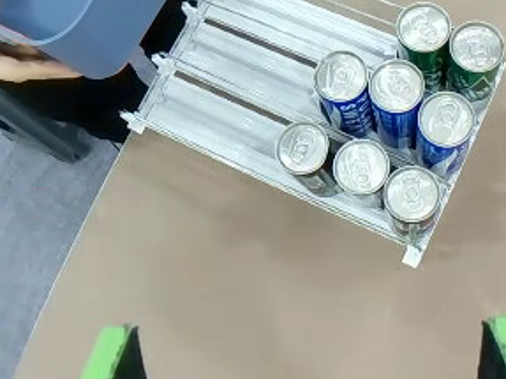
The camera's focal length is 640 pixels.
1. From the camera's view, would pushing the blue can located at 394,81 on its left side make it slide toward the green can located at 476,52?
Yes.
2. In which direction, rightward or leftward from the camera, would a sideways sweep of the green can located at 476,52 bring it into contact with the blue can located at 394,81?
Leftward.
